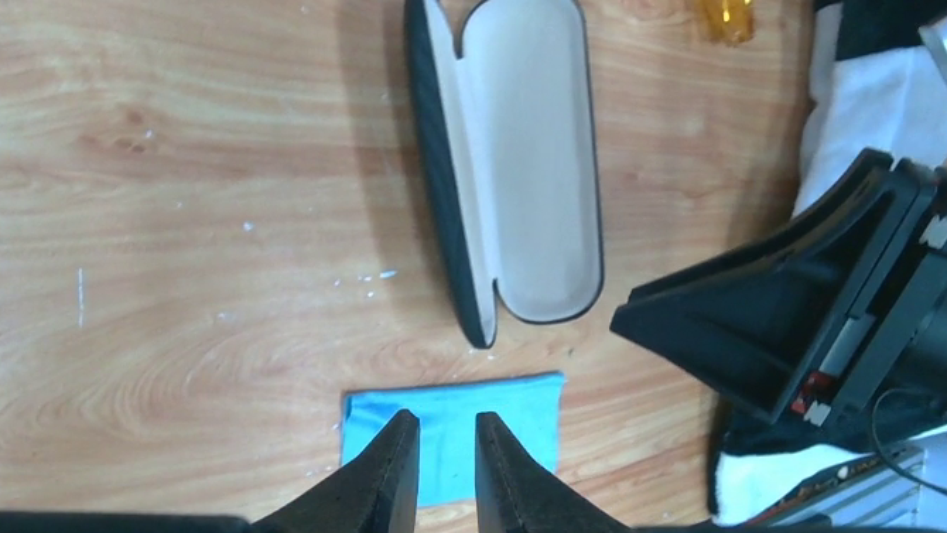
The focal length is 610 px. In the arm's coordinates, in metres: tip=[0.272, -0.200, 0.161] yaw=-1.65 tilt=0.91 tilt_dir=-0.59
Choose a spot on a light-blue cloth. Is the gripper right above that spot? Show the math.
Light-blue cloth: at (525, 399)
Where the gripper would land: (275, 350)
Error right in the image: about 0.144 m
Error up in the image: about -0.037 m
Image right, in the arm's axes = (cos(yaw), sin(yaw)) = (cos(-1.65), sin(-1.65)) = (-0.079, -0.997)
Image up, in the arm's axes = (-sin(yaw), cos(yaw)) = (0.997, -0.079)
Move = error right * image right + error up * image up = 0.144 * (-0.079, -0.997) + (-0.037) * (0.997, -0.079) = (-0.048, -0.141) m
Target = tip + move = (0.272, -0.200) + (-0.048, -0.141) = (0.224, -0.341) m
Length of the move = sqrt((-0.048)^2 + (-0.141)^2) = 0.149 m
Lined up (within 0.02 m)? 0.149 >= 0.02, so no
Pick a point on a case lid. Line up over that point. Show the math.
Case lid: at (503, 106)
Where the gripper would land: (275, 350)
Error right in the image: about 0.112 m
Error up in the image: about 0.120 m
Image right, in the arm's axes = (cos(yaw), sin(yaw)) = (cos(-1.65), sin(-1.65)) = (-0.079, -0.997)
Image up, in the arm's axes = (-sin(yaw), cos(yaw)) = (0.997, -0.079)
Move = error right * image right + error up * image up = 0.112 * (-0.079, -0.997) + 0.120 * (0.997, -0.079) = (0.111, -0.121) m
Target = tip + move = (0.272, -0.200) + (0.111, -0.121) = (0.383, -0.321) m
Length of the move = sqrt(0.111^2 + (-0.121)^2) = 0.164 m
Lined up before the move (within 0.02 m)? 0.164 >= 0.02, so no
